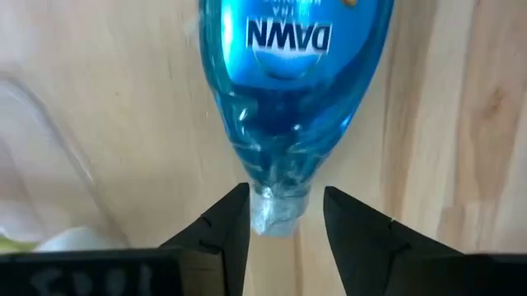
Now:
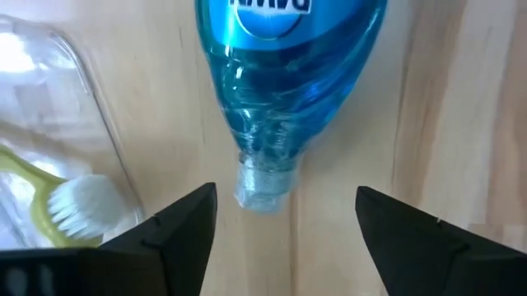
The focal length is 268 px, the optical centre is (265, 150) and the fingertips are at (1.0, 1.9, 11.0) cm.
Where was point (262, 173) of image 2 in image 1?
[280, 201]
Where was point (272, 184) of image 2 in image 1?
[290, 210]
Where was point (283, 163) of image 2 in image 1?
[301, 189]
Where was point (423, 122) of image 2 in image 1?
[404, 130]
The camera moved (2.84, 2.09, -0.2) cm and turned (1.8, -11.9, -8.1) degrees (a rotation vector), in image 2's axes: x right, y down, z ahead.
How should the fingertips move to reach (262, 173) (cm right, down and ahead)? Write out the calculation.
Match in image 1: (280, 201)
Lens distortion: small
With the camera's turn undone = (280, 201) rotated by (-1.8, 11.9, 8.1) degrees = (329, 217)
Disparity in x = 329 - 262 = 67 px
Pixels from centre = 329 - 265 = 64 px
Depth = (focal length * move right - pixels from centre * move ahead) / disparity = (268 * 2.84 - 64 * (-0.2)) / 67 = (761.12 - (-12.8)) / 67 = 773.92 / 67 = 11.6 cm
Right of the camera = (x - centre x) * depth / focal length = (262 - 265) * 11.6 / 268 = -0.1 cm
Down from the camera = (y - centre y) * depth / focal length = (173 - 150) * 11.6 / 268 = 1.0 cm
Offset = (right, down, depth) - fingertips = (-0.1, 1.0, 11.6) - (1.0, 1.9, 11.0) = (-1.1, -0.9, 0.6) cm
Between the fingers? maybe
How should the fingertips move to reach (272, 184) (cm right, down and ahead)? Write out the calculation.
Match in image 1: (290, 210)
Lens distortion: small
With the camera's turn undone = (290, 210) rotated by (-1.8, 11.9, 8.1) degrees = (338, 229)
Disparity in x = 338 - 272 = 66 px
Pixels from centre = 338 - 265 = 73 px
Depth = (focal length * move right - pixels from centre * move ahead) / disparity = (268 * 2.84 - 73 * (-0.2)) / 66 = (761.12 - (-14.6)) / 66 = 775.72 / 66 = 11.8 cm
Right of the camera = (x - centre x) * depth / focal length = (272 - 265) * 11.8 / 268 = 0.3 cm
Down from the camera = (y - centre y) * depth / focal length = (184 - 150) * 11.8 / 268 = 1.5 cm
Offset = (right, down, depth) - fingertips = (0.3, 1.5, 11.8) - (1.0, 1.9, 11.0) = (-0.7, -0.4, 0.8) cm
Between the fingers? maybe
